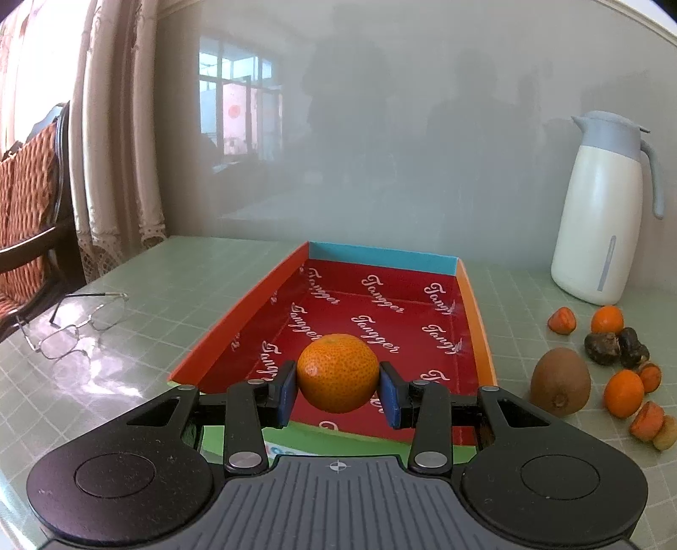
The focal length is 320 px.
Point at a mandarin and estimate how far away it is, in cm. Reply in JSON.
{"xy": [337, 369], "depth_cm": 11.9}
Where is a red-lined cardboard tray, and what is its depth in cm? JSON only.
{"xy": [410, 304], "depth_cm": 33.3}
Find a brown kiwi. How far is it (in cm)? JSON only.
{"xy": [560, 379], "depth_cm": 17.1}
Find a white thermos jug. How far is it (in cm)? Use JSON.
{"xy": [598, 235], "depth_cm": 30.0}
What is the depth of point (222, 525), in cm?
4.0
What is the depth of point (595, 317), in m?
0.257
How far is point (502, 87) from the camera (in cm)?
35.9
